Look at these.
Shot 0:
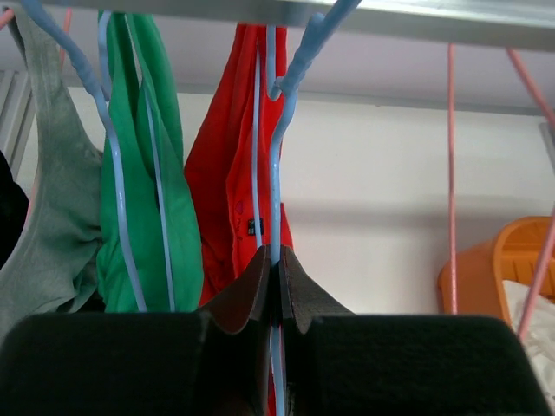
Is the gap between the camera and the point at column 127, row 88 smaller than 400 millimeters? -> Yes.
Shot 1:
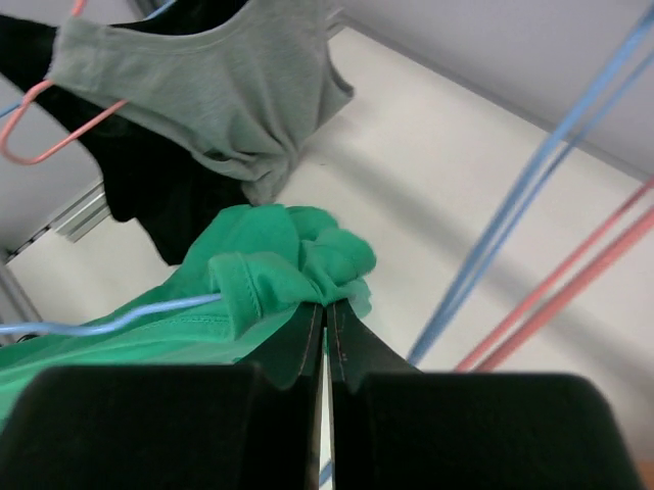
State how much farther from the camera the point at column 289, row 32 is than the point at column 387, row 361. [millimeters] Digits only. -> 303
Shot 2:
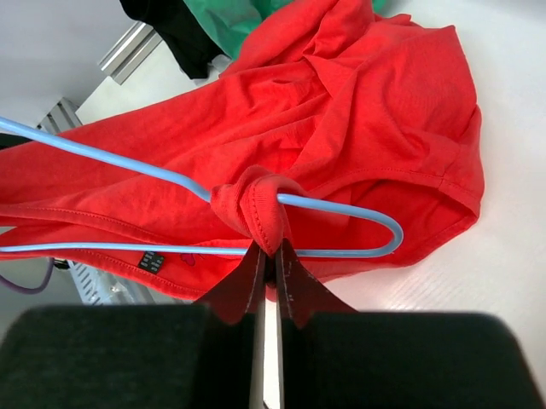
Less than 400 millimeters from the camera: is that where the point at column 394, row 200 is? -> Yes.
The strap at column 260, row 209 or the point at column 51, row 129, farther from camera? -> point at column 51, row 129
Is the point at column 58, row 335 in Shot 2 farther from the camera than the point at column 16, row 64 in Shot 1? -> No.
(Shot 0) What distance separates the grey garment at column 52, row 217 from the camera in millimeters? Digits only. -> 276
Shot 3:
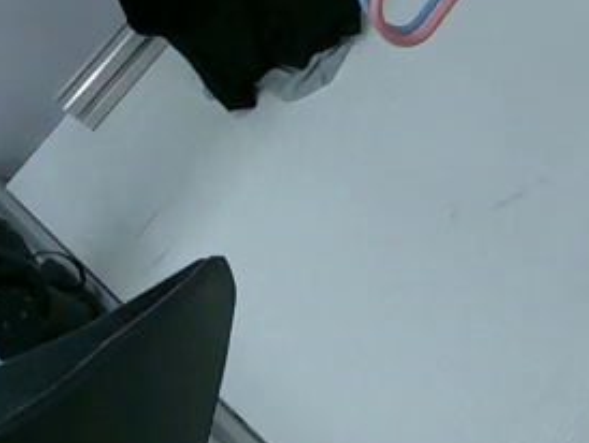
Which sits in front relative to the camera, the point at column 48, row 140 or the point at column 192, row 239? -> point at column 192, row 239
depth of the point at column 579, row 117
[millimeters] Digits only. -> 573
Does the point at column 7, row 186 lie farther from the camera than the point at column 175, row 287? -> Yes.
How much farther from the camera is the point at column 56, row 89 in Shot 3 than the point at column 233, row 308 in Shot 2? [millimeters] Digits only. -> 878
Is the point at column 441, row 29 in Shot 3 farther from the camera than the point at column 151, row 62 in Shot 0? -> Yes.
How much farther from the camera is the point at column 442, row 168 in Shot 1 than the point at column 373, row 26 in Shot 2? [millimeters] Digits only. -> 289
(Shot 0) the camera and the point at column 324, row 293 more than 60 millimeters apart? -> Yes.
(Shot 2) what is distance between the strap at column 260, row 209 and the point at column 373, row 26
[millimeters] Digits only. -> 262
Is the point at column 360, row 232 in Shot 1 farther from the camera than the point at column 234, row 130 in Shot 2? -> Yes.
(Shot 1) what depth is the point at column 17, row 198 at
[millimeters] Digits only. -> 624
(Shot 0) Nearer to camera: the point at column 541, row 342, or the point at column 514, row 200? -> point at column 541, row 342
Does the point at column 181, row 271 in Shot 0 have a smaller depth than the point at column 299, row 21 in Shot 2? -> Yes.
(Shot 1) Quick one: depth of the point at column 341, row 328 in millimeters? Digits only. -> 102
